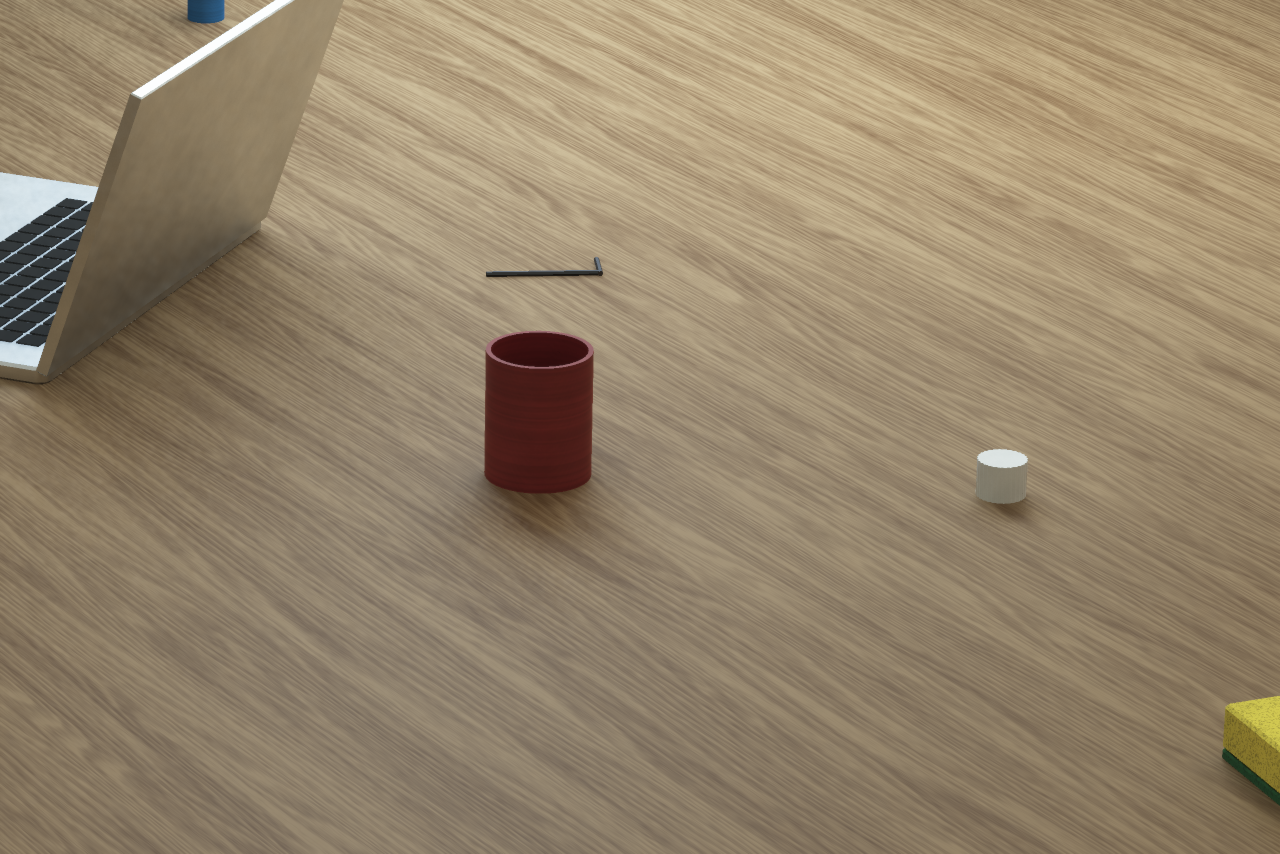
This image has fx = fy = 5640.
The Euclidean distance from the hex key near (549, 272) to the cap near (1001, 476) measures 0.47 m.
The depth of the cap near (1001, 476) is 3.39 m.
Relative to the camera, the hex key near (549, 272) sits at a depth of 3.75 m.
